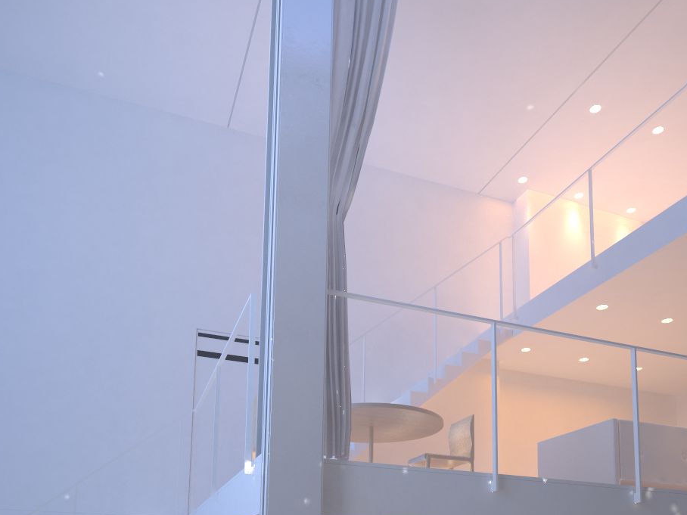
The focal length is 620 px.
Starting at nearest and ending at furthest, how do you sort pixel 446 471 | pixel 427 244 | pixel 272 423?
pixel 272 423, pixel 446 471, pixel 427 244

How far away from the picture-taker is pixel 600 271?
3.35 metres

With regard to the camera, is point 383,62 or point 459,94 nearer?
point 383,62

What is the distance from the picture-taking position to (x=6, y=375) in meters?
3.17

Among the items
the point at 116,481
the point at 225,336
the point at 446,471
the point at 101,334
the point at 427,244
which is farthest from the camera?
the point at 427,244

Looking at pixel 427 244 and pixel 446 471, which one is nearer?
pixel 446 471

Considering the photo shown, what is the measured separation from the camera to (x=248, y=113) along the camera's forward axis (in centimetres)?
419

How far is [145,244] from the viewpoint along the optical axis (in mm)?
3763

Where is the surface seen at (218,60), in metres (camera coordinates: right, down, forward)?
(-0.65, -0.94, 3.87)

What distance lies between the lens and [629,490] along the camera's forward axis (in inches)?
77.8

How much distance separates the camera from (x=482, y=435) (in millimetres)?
3975

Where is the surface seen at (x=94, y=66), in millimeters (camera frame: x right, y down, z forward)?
(-1311, -927, 3913)

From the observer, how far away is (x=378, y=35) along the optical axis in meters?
2.52

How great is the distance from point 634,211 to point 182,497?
12.4 feet

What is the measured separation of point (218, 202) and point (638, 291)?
2.39 metres

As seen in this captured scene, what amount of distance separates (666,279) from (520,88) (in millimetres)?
1352

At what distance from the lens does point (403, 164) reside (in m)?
4.55

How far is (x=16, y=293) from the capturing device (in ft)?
11.1

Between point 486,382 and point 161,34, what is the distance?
103 inches

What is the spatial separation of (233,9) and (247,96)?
1.74 feet

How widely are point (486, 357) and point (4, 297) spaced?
2.85 metres

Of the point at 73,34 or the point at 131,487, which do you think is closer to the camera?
the point at 131,487

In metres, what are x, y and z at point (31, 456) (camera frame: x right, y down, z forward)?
(-1.58, 0.94, 3.02)
